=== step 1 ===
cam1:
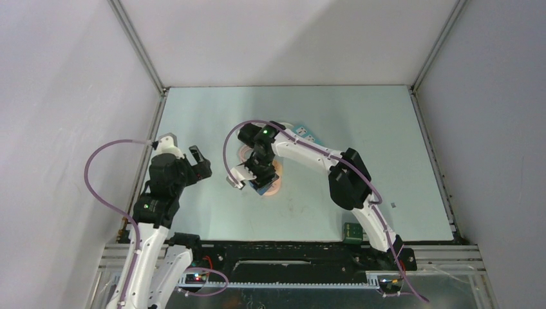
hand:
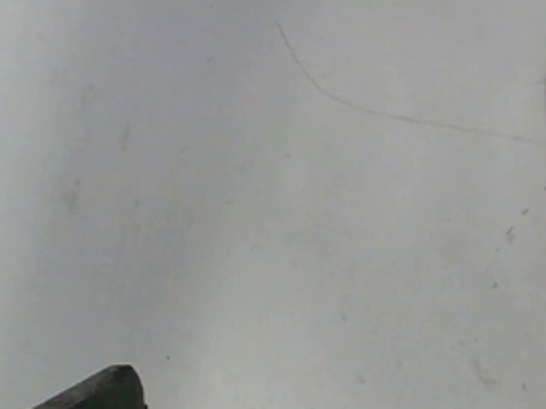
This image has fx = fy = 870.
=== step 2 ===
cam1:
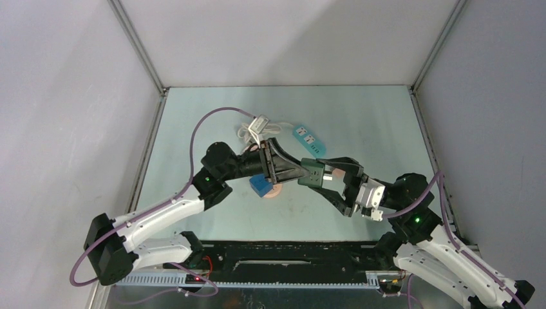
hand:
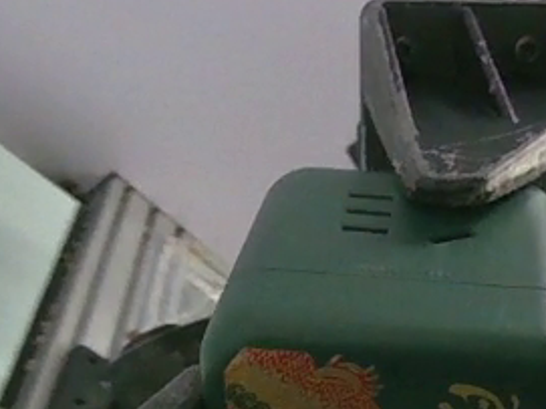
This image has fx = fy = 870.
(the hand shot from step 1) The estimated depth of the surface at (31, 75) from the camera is 343 mm.
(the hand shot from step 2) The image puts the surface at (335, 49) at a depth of 726 mm.
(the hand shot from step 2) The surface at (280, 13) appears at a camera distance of 714 mm.
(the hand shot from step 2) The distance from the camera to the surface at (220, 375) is 121 mm.
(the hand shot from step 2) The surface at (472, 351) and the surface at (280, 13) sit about 625 mm from each other.
